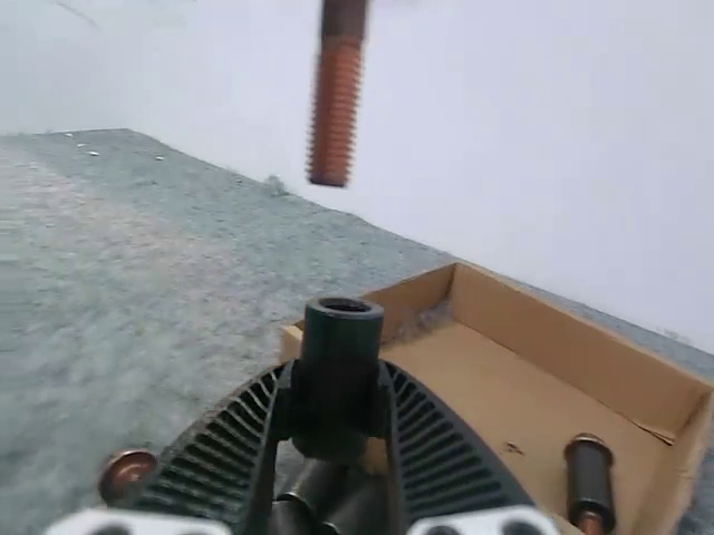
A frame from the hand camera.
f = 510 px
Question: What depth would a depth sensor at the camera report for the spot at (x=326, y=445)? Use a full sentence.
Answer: The distance from the camera to the spot at (x=326, y=445) is 12.1cm.

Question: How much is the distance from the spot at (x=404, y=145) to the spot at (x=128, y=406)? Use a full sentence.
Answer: The distance separating the spot at (x=404, y=145) and the spot at (x=128, y=406) is roughly 35.6cm.

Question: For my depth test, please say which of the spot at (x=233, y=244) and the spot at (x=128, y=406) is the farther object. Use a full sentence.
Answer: Between the spot at (x=233, y=244) and the spot at (x=128, y=406), the greater distance from the camera belongs to the spot at (x=233, y=244).

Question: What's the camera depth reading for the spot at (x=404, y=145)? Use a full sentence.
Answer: The spot at (x=404, y=145) has a depth from the camera of 50.3cm.

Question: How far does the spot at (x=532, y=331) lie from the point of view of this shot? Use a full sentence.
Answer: The image puts the spot at (x=532, y=331) at a depth of 33.2cm.

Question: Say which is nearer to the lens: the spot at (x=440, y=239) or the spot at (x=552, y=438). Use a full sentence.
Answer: Of the two, the spot at (x=440, y=239) and the spot at (x=552, y=438), the one nearest the camera is the spot at (x=552, y=438).

